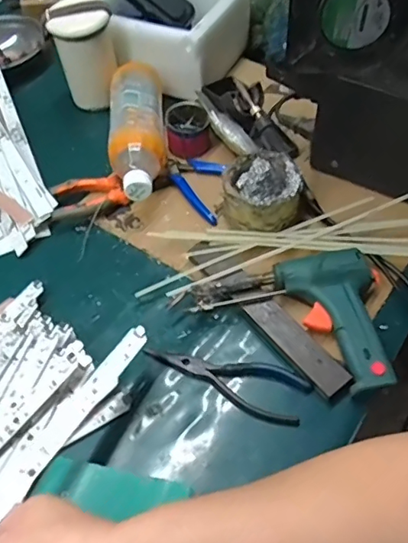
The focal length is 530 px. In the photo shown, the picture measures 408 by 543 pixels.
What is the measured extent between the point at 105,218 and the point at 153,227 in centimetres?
5.9

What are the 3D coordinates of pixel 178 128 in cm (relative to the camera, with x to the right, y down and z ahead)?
(-3.1, -17.3, 64.0)

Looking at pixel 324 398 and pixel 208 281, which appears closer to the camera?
pixel 324 398

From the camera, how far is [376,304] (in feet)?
1.76

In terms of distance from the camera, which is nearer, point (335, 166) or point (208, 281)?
point (208, 281)

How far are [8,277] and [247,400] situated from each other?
0.29 meters

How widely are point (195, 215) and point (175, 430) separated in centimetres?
24.7

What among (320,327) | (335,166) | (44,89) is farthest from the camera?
(44,89)

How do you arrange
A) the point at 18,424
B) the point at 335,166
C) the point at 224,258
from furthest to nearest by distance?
the point at 335,166 > the point at 224,258 > the point at 18,424

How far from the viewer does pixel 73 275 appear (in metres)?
0.57

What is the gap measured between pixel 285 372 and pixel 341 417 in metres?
0.06

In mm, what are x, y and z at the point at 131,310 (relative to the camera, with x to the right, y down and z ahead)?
(-74, 40, 543)

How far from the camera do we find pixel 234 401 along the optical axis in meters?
0.48

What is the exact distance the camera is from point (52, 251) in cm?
59.4

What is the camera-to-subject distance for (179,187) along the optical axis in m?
0.63

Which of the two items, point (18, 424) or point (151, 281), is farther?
point (151, 281)

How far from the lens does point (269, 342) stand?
0.51 m

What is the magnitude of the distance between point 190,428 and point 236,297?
13.4 centimetres

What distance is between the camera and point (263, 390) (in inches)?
18.95

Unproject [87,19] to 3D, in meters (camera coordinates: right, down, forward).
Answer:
(-0.140, -0.304, 0.638)

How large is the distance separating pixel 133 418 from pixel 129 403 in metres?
0.01

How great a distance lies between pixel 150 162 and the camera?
1.934 ft

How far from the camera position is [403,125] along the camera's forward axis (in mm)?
524
